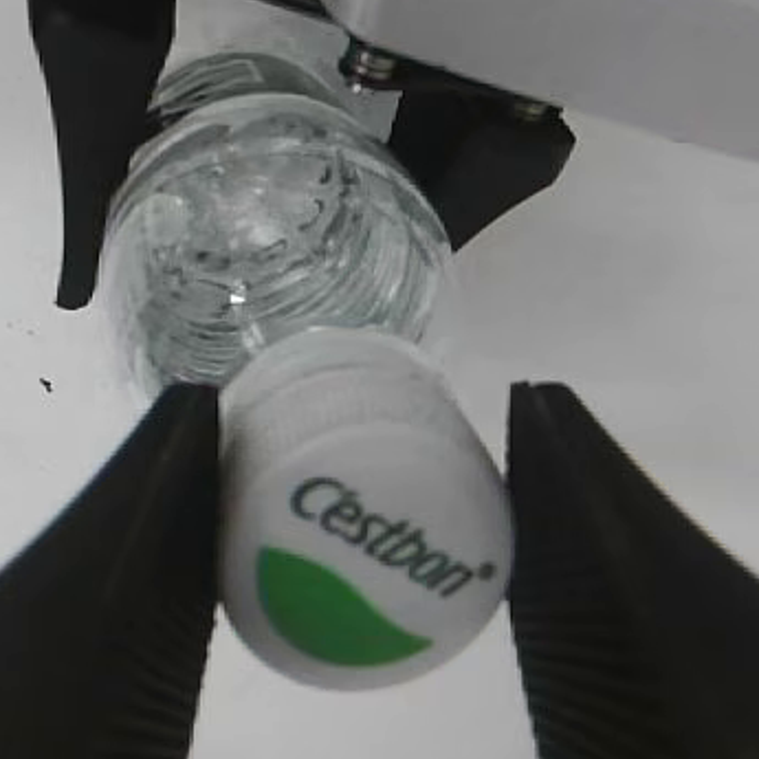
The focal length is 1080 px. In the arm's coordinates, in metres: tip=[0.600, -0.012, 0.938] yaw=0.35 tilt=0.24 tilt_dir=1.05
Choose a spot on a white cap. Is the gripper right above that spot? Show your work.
White cap: at (364, 535)
Spot straight below the gripper: (369, 469)
Error right in the image: about -0.004 m
Error up in the image: about 0.003 m
Image right, in the arm's axes = (cos(yaw), sin(yaw)) = (cos(0.35), sin(0.35)) = (0.939, 0.343)
Image up, in the arm's axes = (-sin(yaw), cos(yaw)) = (-0.343, 0.939)
Move = error right * image right + error up * image up = -0.004 * (0.939, 0.343) + 0.003 * (-0.343, 0.939) = (-0.005, 0.001) m
Target = tip + move = (0.600, -0.012) + (-0.005, 0.001) = (0.595, -0.011) m
Distance to move = sqrt((-0.005)^2 + 0.001^2) = 0.005 m
Lined up (within 0.02 m)? 0.005 < 0.02, so yes
